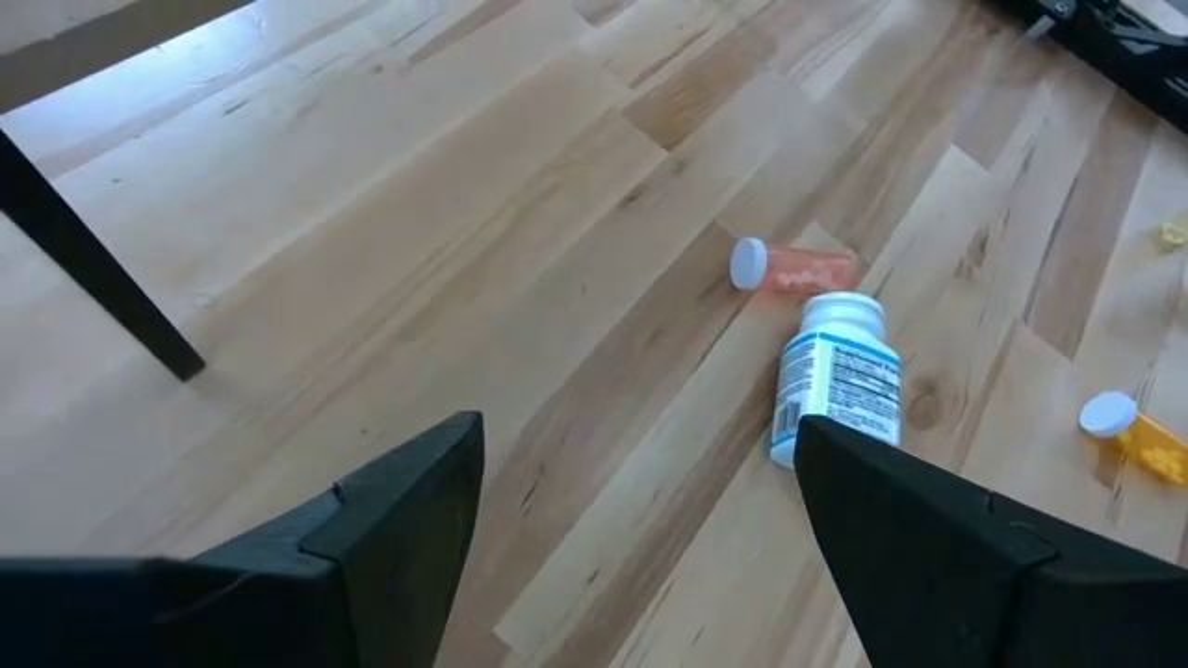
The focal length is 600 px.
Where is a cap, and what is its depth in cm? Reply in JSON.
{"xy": [1110, 409], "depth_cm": 32.8}
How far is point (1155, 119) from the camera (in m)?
0.493
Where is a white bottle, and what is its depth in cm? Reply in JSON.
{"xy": [839, 364], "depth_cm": 26.9}
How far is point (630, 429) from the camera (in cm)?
27.2
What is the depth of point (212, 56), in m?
0.299
